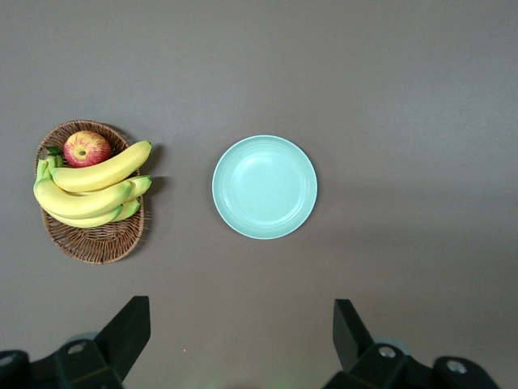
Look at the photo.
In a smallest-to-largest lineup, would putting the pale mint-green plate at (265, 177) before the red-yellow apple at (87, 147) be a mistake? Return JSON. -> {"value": "yes"}
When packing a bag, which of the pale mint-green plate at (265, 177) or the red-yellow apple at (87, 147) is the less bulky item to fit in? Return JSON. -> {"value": "the red-yellow apple"}
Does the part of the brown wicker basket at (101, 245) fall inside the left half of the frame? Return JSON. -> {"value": "yes"}
